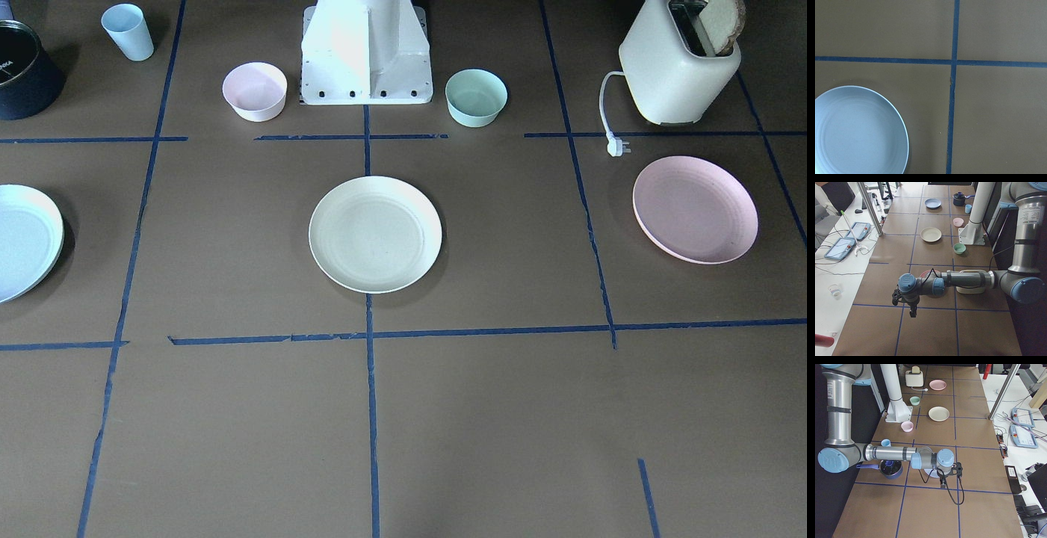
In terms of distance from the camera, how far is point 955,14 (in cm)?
33.4

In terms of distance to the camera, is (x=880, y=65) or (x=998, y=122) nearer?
(x=998, y=122)

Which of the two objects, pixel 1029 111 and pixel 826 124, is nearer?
pixel 1029 111

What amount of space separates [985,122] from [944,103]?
89mm

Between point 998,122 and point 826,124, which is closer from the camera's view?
point 998,122

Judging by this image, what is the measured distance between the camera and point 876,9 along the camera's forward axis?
0.35 metres

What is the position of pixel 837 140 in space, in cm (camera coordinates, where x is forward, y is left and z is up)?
(35.3, 19.9, -11.5)

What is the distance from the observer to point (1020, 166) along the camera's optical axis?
32.5 cm

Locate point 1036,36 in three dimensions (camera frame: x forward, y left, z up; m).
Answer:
(0.321, -0.201, 0.096)

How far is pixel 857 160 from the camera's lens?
351 millimetres

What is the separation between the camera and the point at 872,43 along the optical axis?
35.1 centimetres

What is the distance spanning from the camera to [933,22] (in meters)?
0.34

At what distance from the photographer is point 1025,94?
0.32 meters

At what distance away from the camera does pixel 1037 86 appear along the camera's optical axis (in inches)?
12.66

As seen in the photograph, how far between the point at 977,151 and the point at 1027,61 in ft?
0.66

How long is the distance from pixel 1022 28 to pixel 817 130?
46.2 cm

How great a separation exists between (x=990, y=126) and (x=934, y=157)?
0.420 ft

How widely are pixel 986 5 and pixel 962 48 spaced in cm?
9.5

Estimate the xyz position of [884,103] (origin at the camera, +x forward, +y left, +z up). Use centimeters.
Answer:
(33.4, 9.4, -3.4)

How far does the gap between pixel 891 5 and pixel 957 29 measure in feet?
0.48

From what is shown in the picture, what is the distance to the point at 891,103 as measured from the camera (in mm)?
349
